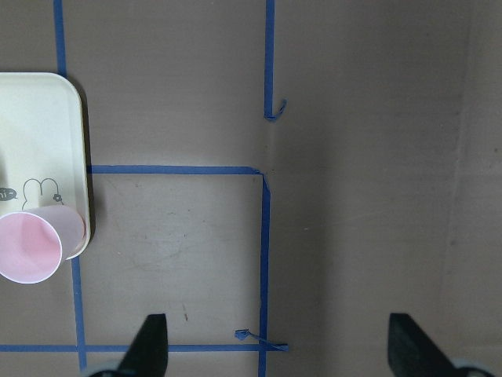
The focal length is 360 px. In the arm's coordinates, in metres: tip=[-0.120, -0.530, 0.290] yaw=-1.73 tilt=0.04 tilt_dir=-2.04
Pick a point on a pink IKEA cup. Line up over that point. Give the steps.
Pink IKEA cup: at (39, 237)
Going straight down, the gripper lands at: (255, 206)
Error right in the picture ≈ -0.265 m
Error up in the picture ≈ -0.029 m
Picture right, in the arm's axes = (cos(yaw), sin(yaw)) = (cos(-1.73), sin(-1.73)) = (-0.159, -0.987)
Picture up, in the arm's axes = (-sin(yaw), cos(yaw)) = (0.987, -0.159)
Move = error right · picture right + error up · picture up = -0.265 · (-0.159, -0.987) + (-0.029) · (0.987, -0.159) = (0.014, 0.266) m
New position = tip + move = (-0.120, -0.530) + (0.014, 0.266) = (-0.106, -0.264) m
Distance to move = √(0.014² + 0.266²) = 0.266 m
Lined up already (within 0.02 m)? 0.266 ≥ 0.02, so no
